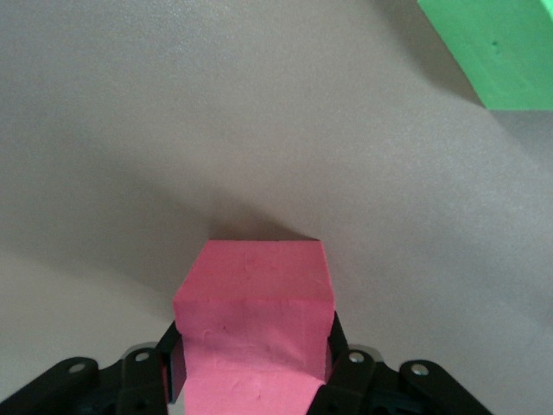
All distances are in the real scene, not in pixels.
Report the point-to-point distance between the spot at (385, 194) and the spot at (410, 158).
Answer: 2 cm
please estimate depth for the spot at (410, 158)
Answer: 17 cm
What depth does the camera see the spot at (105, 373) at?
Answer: 11 cm
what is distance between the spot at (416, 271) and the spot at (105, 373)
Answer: 15 cm
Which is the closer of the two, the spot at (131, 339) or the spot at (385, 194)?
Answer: The spot at (385, 194)
